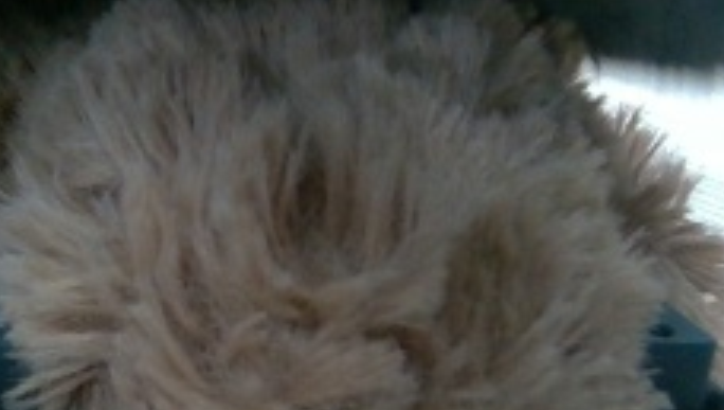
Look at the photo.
Q: Estimate the real-world distance between pixel (277,163) and pixel (138,386). [millimetres] Roughly is fine.
A: ~28mm
Q: Checking: how far is pixel (138,386) from my camera right now? [millimetres] Roughly is fine.
A: ~67mm
Q: Tell me the distance between the camera and pixel (712,173). [millimetres] Roughly is fine.
A: ~236mm
Q: Give me the range from the camera to pixel (595,376). [millimetres] Roughly is fine.
A: ~75mm
Q: How far do you reckon pixel (484,293) is from pixel (462,271)? [millimetres] Roughly is fine.
A: ~3mm
